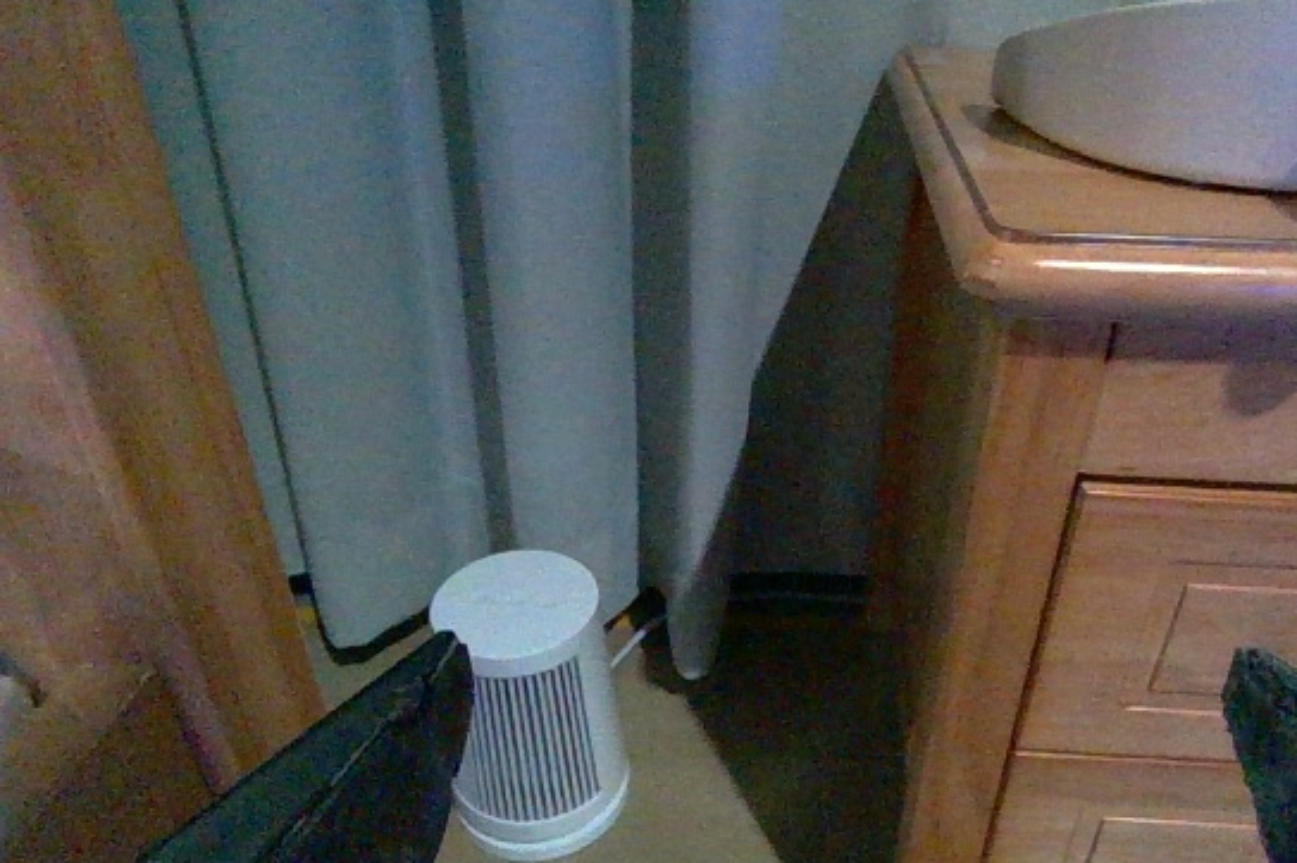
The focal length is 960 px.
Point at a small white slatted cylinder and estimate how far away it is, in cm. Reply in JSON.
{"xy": [530, 704], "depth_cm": 64.2}
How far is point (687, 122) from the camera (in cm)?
58.0
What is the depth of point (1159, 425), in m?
0.337
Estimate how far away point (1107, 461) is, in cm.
34.7
